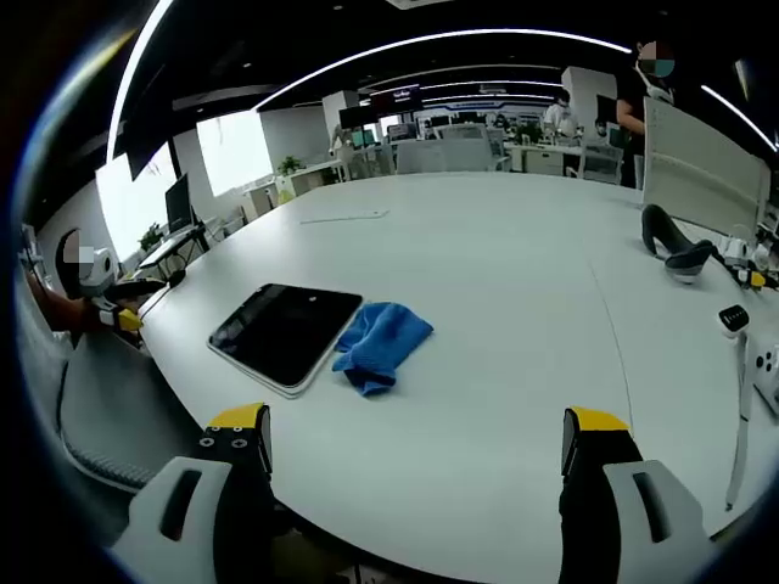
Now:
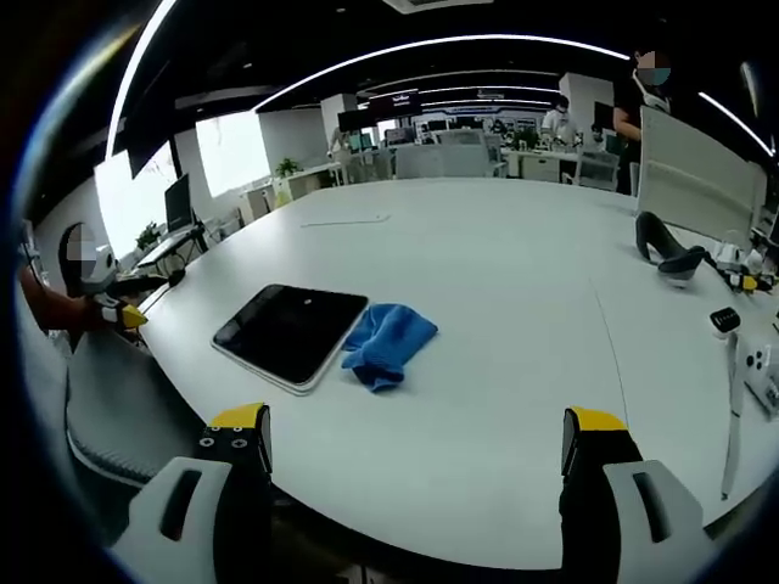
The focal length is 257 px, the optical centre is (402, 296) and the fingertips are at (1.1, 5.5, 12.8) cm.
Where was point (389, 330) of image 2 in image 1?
[381, 330]
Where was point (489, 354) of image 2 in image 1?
[487, 354]
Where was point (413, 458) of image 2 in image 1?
[404, 464]
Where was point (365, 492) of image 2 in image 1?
[356, 499]
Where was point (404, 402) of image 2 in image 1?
[398, 404]
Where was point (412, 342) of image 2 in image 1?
[405, 343]
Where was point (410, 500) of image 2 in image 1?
[401, 509]
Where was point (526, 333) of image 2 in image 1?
[526, 331]
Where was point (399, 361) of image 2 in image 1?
[391, 364]
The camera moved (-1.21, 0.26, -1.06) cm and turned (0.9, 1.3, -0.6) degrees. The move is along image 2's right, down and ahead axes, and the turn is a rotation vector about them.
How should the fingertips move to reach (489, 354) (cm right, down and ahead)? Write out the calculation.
Match in image 1: (487, 354)
Lens distortion: small
Corrected for the turn = (487, 354) rotated by (-0.9, -1.3, 0.6) degrees = (480, 359)
Parallax in x = 480 - 489 = -9 px, too small to triangulate
Depth ≈ 24.4 cm
Right of the camera ≈ 8.8 cm
Down from the camera ≈ 5.9 cm
From the fingertips = (right, down, depth) - fingertips = (8.8, 5.9, 24.4) - (1.1, 5.5, 12.8) = (7.7, 0.4, 11.6) cm
If I closed now, would that point be between the fingertips? no
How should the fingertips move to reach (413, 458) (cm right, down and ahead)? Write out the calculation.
Match in image 1: (404, 464)
Lens distortion: too large to triangulate
Depth ≈ 17.0 cm
Right of the camera ≈ 0.8 cm
Down from the camera ≈ 12.6 cm
From the fingertips = (right, down, depth) - fingertips = (0.8, 12.6, 17.0) - (1.1, 5.5, 12.8) = (-0.3, 7.1, 4.2) cm
If I closed now, would that point be between the fingertips? no
